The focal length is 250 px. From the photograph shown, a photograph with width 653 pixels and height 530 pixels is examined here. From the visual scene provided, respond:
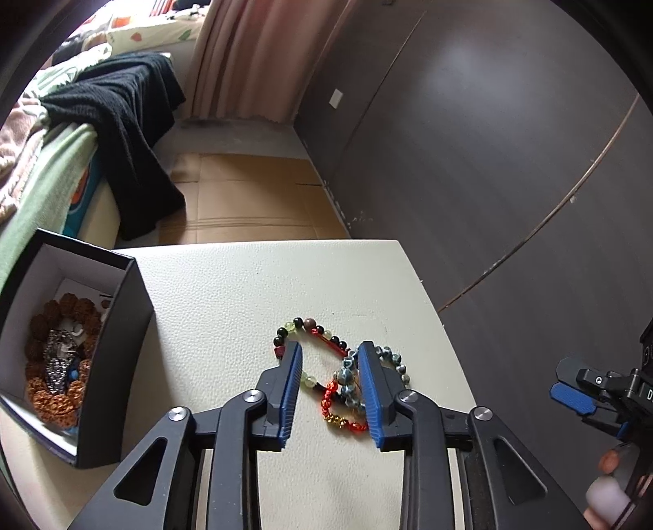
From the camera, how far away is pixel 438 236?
614 millimetres

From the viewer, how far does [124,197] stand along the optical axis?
447mm

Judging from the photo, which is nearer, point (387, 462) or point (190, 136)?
point (387, 462)

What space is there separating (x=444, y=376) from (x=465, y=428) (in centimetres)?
16.2

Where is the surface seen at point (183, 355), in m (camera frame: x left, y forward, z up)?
(0.097, 0.143, -0.048)

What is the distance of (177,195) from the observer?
2.161 ft

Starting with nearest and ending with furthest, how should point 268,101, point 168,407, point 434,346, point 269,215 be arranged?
point 168,407 < point 434,346 < point 269,215 < point 268,101

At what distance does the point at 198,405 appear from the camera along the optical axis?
0.129 metres

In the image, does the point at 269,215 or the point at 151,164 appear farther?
the point at 269,215

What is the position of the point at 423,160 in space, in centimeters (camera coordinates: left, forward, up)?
(-27.1, 61.6, 35.0)

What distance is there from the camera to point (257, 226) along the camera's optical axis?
819mm

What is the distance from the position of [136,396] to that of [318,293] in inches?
6.42

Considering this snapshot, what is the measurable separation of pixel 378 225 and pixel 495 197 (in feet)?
1.380

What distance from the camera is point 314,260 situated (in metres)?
0.228

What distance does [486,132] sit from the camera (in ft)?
1.416

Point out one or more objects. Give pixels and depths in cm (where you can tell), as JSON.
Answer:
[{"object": "blue-grey bracelet", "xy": [351, 377]}, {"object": "open black box", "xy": [123, 326], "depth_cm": 10.0}, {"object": "cream-white table", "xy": [229, 294], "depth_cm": 18.0}]

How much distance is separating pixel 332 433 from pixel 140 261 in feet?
0.644

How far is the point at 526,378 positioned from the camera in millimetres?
397
